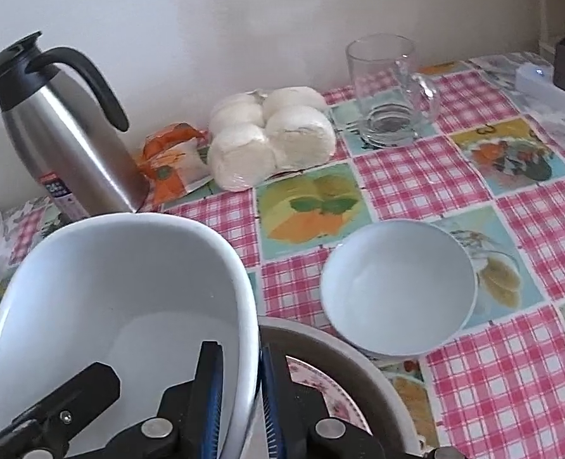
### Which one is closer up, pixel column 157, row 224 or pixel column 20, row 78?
Pixel column 157, row 224.

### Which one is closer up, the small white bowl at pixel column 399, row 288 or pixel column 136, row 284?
Pixel column 136, row 284.

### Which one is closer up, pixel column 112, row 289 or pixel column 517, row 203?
Pixel column 112, row 289.

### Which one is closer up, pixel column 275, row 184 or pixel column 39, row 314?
Pixel column 39, row 314.

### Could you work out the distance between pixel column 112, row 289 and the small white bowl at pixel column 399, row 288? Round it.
Approximately 22cm.

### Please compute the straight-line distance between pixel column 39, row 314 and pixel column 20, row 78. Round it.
Approximately 36cm.

